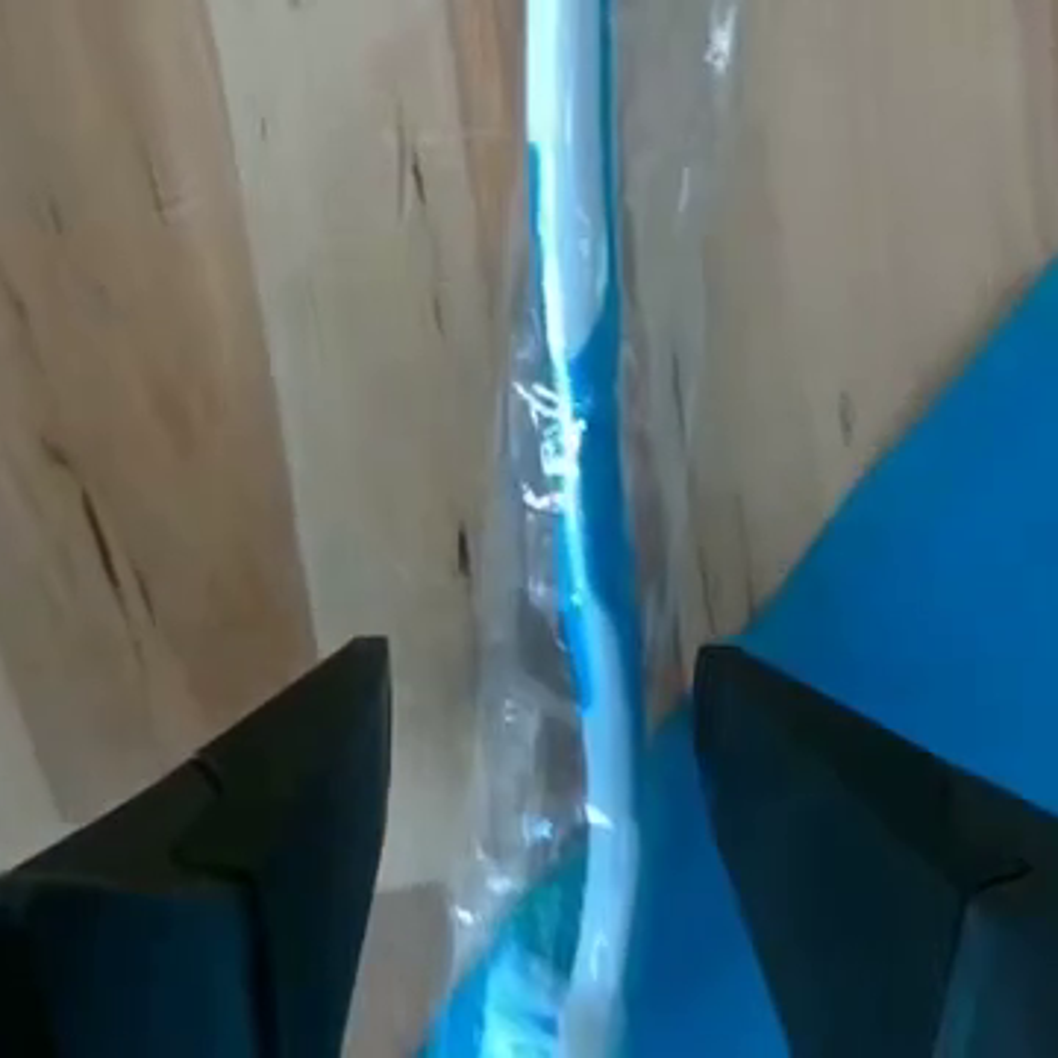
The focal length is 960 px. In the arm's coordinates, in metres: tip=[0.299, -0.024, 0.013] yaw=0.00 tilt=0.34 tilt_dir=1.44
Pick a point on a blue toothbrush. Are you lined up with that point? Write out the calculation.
Blue toothbrush: pixel (565, 504)
Spot straight below the gripper: (546, 694)
Offset right in the picture ≈ 0.002 m
Offset up in the picture ≈ 0.023 m
Picture right, in the arm's axes = (cos(yaw), sin(yaw)) = (cos(0.00), sin(0.00)) = (1.000, 0.000)
Picture up, in the arm's axes = (-sin(yaw), cos(yaw)) = (0.000, 1.000)
Move = offset right × picture right + offset up × picture up = 0.002 × (1.000, 0.000) + 0.023 × (0.000, 1.000) = (0.002, 0.023) m
New position = tip + move = (0.299, -0.024) + (0.002, 0.023) = (0.301, -0.001) m
Length of the move = √(0.002² + 0.023²) = 0.023 m
Lined up (within 0.02 m)? 0.023 ≥ 0.02, so no
